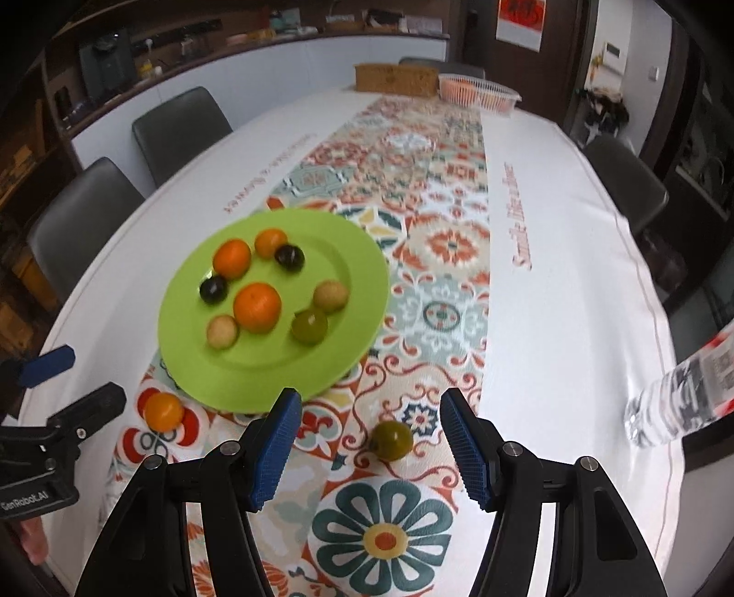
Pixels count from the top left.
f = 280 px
The real-world distance between point (422, 385) and point (398, 228) is approximately 17.6 centimetres.
The image puts point (386, 116) at a depth of 53.4 centimetres.
The image puts point (502, 222) at a depth of 31.4 centimetres.
When point (144, 262) and point (422, 385) are compared by distance to the camera, the closer is point (422, 385).
Point (516, 425) is at a depth of 18.6 centimetres.
The straight-line distance between point (216, 276) and point (516, 425) is 28.7 centimetres.
